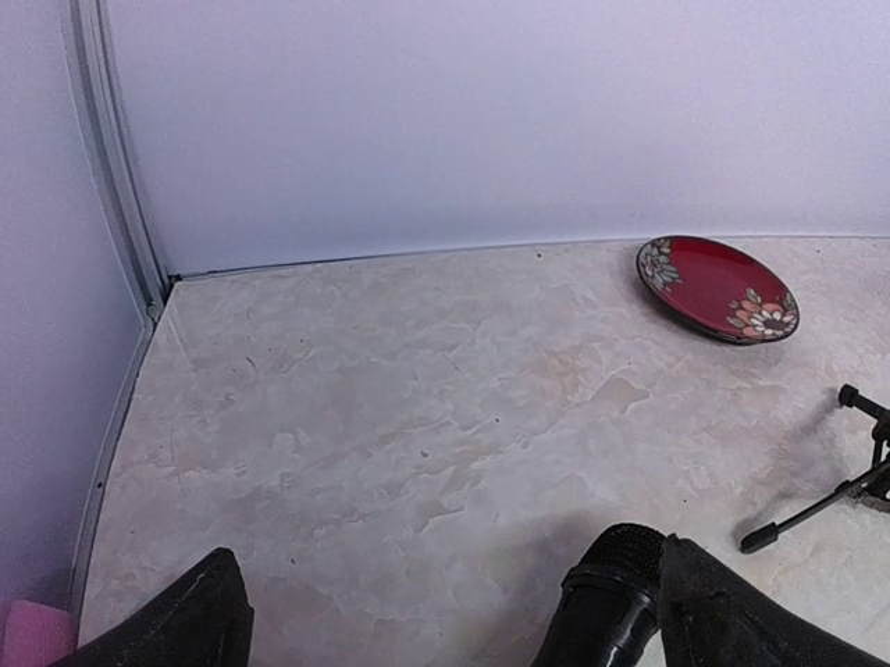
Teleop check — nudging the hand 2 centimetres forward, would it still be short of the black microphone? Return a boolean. true
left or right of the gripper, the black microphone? right
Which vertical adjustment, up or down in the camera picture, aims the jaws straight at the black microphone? down
